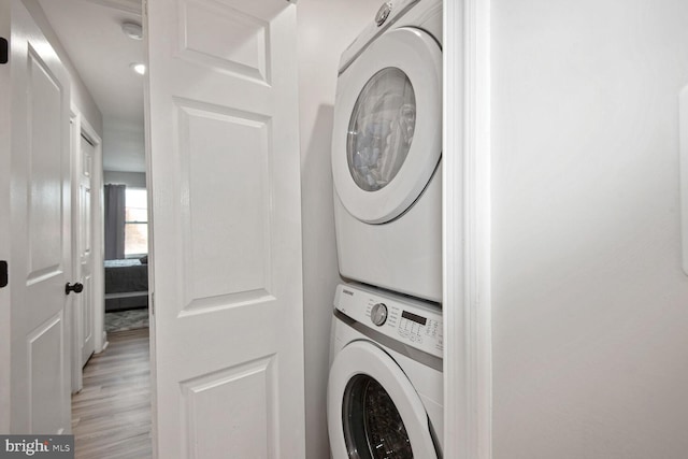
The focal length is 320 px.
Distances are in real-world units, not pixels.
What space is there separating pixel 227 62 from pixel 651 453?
1.32 m

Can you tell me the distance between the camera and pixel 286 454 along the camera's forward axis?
3.86 ft

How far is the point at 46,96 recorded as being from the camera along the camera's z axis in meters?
1.37

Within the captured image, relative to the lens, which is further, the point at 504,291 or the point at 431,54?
the point at 431,54

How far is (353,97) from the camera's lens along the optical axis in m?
1.09

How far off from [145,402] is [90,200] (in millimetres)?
1978

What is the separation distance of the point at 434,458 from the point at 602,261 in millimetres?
547

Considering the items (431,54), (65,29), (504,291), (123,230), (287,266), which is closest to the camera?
(504,291)

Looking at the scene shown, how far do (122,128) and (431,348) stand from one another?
15.5 feet

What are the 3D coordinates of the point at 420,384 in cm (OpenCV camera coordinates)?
(19, 37, 76)

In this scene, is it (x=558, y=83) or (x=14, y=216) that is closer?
(x=558, y=83)

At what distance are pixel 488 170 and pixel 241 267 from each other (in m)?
0.83

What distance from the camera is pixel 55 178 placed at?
1.45 m

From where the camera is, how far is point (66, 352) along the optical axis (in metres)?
1.60

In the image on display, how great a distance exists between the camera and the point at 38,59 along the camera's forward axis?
4.20 feet

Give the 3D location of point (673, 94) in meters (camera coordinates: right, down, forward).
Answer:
(0.39, -0.16, 0.38)

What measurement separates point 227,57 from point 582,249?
113 cm

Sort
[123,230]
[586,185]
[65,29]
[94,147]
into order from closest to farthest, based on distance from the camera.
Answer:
[586,185] < [65,29] < [94,147] < [123,230]

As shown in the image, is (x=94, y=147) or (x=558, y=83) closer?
(x=558, y=83)

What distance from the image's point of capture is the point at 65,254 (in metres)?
1.64

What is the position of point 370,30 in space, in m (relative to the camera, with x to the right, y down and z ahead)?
(0.09, -0.65, 1.04)

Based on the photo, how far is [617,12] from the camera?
417 mm

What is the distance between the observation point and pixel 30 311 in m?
1.19
